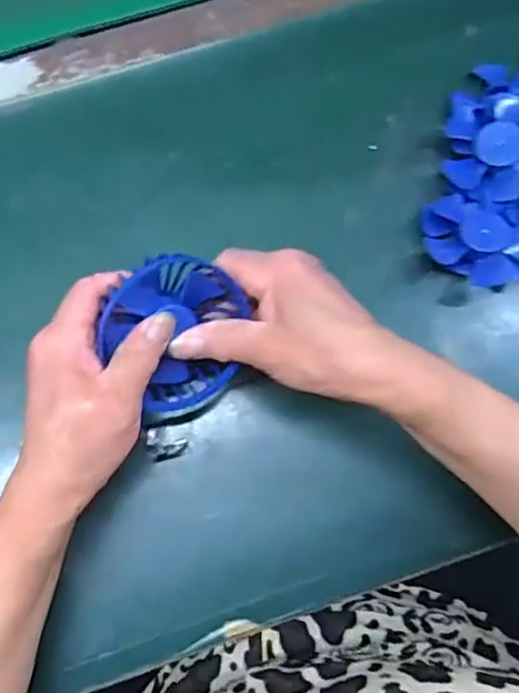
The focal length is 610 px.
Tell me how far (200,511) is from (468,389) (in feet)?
0.61

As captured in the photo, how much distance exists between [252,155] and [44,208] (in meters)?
0.16

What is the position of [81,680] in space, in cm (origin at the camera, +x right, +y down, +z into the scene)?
(-10.8, 20.1, 36.3)

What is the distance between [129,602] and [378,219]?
308mm

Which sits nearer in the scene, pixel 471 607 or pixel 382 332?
pixel 382 332

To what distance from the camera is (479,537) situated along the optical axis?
15.71 inches

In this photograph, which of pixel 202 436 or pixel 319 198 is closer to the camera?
pixel 202 436

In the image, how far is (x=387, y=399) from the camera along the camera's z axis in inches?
12.71

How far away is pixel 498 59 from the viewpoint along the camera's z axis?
466mm

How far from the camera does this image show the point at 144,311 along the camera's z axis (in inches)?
13.48

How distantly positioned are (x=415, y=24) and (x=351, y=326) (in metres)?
0.29

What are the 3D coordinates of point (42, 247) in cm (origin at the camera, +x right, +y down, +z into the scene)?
(-15.7, -7.1, 42.3)

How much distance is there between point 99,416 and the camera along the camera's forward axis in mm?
301

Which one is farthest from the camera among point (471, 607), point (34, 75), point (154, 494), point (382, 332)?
point (471, 607)

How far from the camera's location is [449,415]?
321mm

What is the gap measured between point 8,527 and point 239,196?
0.885 ft

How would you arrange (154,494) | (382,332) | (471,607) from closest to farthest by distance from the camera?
(382,332) → (154,494) → (471,607)

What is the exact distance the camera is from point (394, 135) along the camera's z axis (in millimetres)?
450

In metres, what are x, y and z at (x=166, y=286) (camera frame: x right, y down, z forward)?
(-0.055, -0.035, 0.350)

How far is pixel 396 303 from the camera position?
0.44m

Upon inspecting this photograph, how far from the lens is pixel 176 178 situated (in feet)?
1.43

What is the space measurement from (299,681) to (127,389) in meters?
0.17

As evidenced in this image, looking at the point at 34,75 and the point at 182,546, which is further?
the point at 34,75
